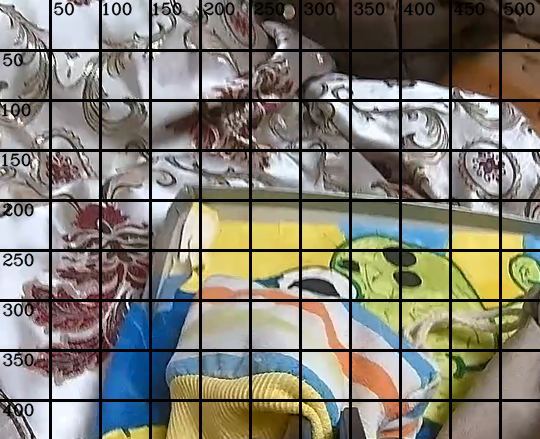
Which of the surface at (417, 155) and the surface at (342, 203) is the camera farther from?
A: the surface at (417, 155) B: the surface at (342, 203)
A
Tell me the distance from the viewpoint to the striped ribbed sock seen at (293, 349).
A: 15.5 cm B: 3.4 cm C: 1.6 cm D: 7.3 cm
A
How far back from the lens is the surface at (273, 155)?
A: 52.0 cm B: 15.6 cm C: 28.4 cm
A
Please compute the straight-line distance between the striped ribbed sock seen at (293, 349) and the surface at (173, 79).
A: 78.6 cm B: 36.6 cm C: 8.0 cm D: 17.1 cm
B
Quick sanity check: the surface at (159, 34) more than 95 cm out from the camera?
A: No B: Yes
A
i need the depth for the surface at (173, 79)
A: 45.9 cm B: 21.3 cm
A
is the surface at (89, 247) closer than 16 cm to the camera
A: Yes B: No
B
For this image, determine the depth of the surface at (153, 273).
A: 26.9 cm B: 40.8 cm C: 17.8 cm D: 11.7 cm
A
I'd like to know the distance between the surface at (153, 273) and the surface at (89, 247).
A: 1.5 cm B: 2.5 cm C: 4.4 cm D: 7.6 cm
D
